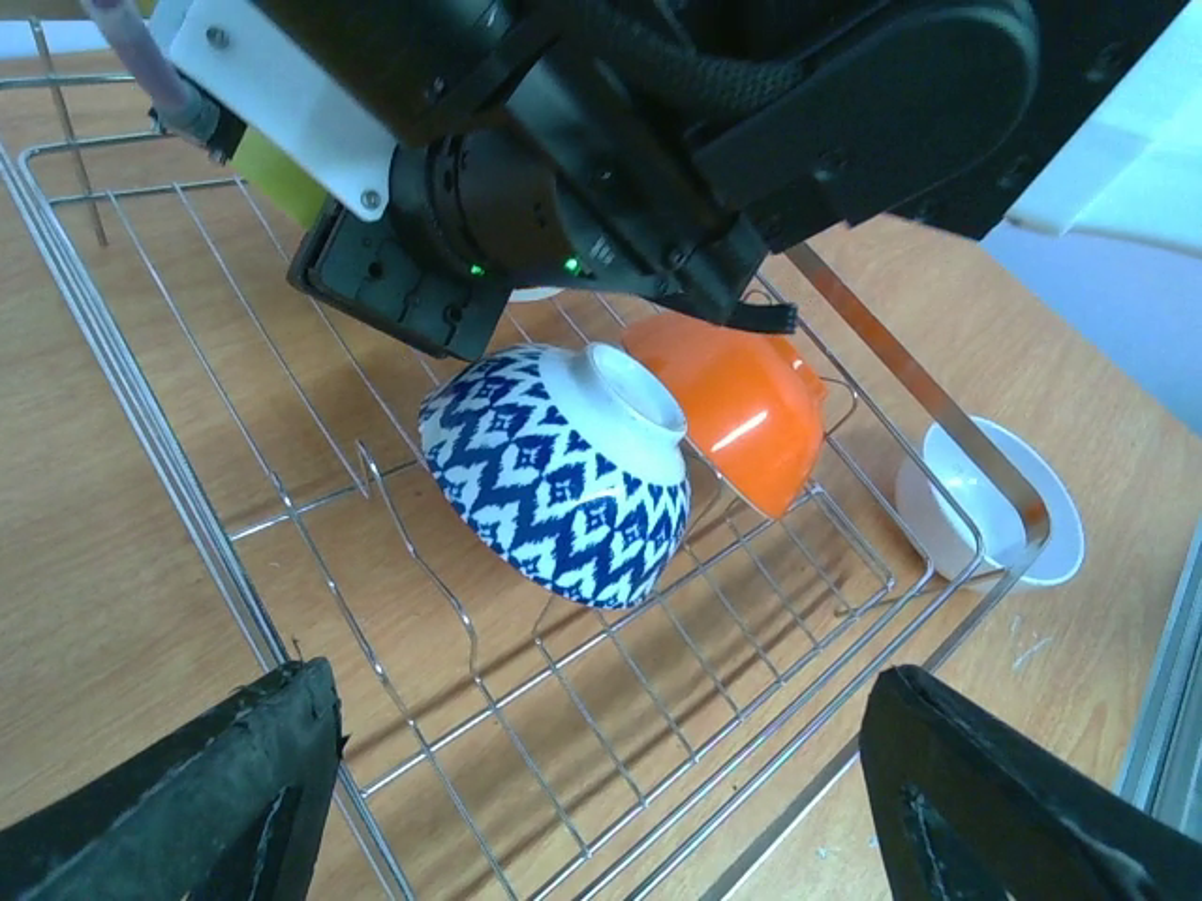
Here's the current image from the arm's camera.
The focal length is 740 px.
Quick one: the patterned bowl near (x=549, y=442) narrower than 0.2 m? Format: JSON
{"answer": true}
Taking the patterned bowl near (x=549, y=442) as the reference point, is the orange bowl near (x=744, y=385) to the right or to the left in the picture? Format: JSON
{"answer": "right"}
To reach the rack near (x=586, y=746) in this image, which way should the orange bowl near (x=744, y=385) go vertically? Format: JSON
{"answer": "down"}
